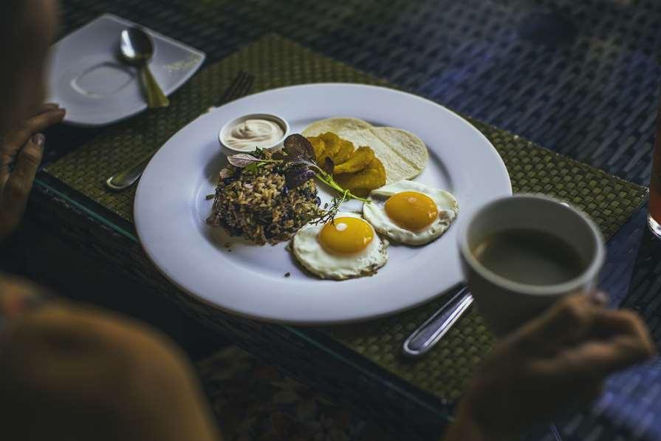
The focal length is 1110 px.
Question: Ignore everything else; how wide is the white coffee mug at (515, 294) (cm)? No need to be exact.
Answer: It's about 9 cm across.

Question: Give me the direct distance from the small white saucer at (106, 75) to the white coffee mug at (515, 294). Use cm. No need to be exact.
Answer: Just about 52 cm.

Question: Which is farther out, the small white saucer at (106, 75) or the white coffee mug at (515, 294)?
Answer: The small white saucer is the more distant one.

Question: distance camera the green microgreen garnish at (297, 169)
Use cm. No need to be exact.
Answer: I'd say 88 cm.

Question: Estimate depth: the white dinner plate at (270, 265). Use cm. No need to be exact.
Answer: 84 cm.

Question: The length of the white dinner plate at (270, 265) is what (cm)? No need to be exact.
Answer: Roughly 29 cm.

